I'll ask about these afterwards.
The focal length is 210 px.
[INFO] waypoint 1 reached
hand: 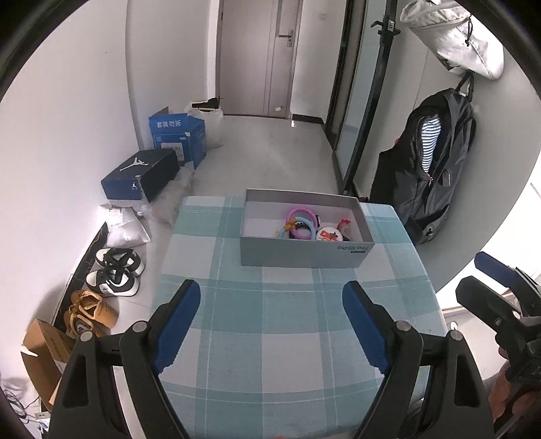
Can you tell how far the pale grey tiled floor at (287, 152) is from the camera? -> I'd estimate 1.48 m.
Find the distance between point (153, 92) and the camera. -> About 0.94 m from the camera.
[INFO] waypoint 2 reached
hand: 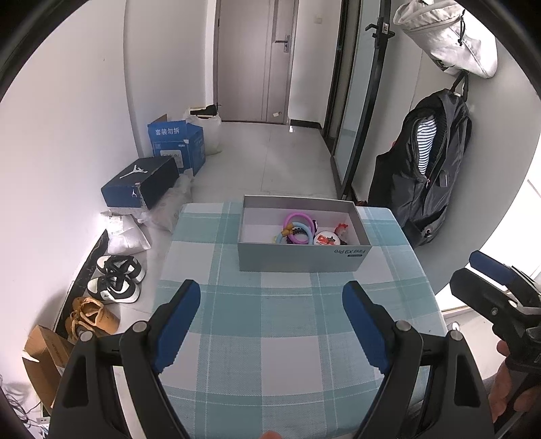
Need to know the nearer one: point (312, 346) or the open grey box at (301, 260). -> It's point (312, 346).
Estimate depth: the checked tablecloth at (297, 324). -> It's 0.24 m away.
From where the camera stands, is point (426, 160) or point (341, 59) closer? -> Point (426, 160), I think.
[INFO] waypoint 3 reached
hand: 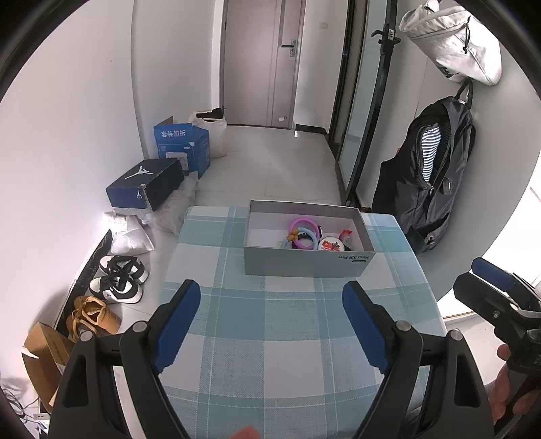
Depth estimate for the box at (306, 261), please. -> 0.27 m.
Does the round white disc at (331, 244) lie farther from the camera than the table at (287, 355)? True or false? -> True.
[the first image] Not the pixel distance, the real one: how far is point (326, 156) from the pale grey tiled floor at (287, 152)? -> I get 0.30 m.
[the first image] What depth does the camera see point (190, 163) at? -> Roughly 1.17 m.
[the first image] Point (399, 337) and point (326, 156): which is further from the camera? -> Point (326, 156) is more distant.
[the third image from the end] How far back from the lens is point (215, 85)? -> It's about 1.81 m away.
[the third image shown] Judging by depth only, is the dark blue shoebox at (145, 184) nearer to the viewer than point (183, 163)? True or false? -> True.
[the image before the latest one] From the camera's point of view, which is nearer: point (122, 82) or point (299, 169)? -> Looks like point (122, 82).
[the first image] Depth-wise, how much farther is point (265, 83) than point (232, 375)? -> 1.65 m.
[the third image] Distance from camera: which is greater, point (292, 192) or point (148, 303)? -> Point (292, 192) is the more distant one.
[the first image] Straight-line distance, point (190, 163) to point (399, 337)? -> Around 1.32 m.
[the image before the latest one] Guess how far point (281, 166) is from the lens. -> Somewhere near 1.39 m.
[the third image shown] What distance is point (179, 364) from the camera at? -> 0.19 m, roughly.
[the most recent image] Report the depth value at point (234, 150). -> Around 1.60 m.
